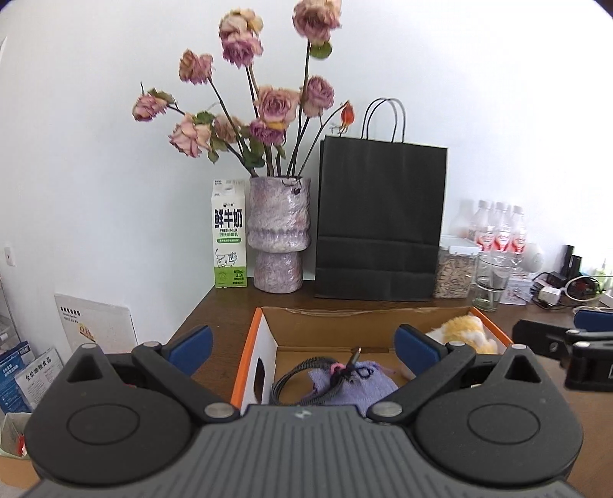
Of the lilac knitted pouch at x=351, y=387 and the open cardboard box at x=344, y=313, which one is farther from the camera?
Farther: the open cardboard box

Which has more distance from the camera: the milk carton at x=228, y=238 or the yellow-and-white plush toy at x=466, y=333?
the milk carton

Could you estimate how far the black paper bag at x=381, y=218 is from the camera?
About 21.7 inches.

